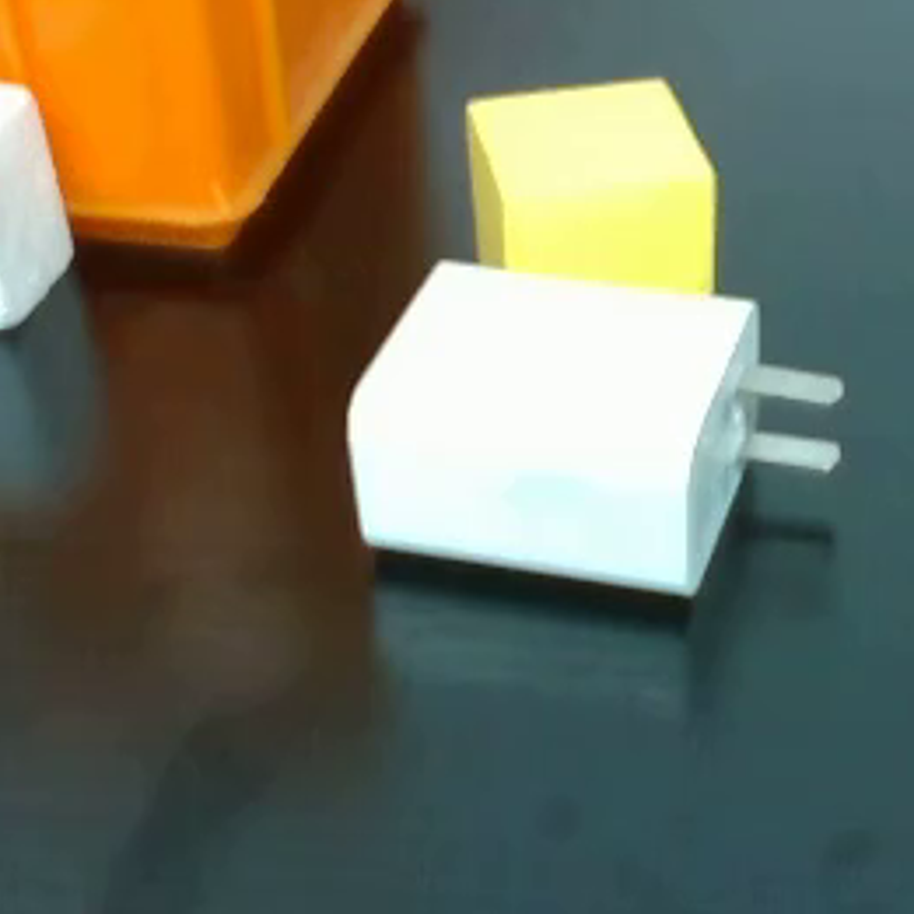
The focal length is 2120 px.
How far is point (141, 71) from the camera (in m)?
0.370
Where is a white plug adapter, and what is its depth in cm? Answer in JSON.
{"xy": [558, 425], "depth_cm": 30.5}
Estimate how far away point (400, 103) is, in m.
0.439
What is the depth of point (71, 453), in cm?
34.7
